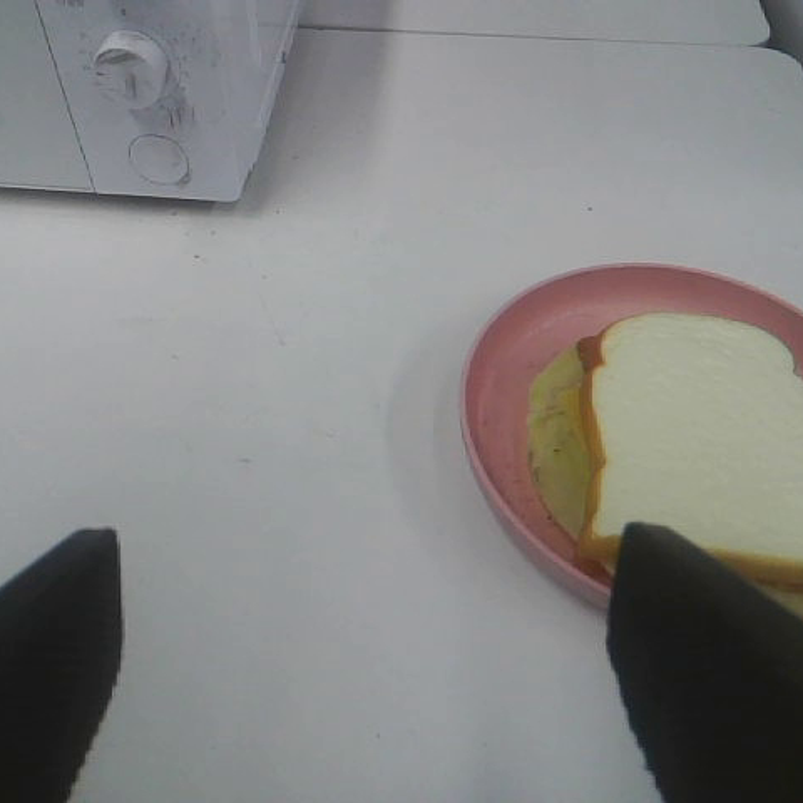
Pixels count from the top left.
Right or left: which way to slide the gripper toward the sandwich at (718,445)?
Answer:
The sandwich at (718,445)? right.
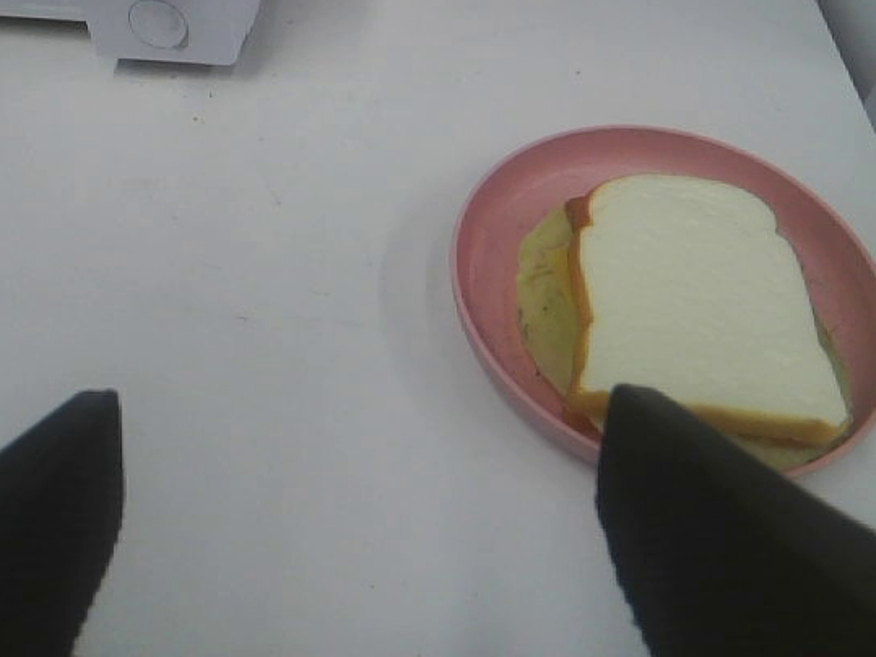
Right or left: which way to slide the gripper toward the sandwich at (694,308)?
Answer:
The sandwich at (694,308)? right.
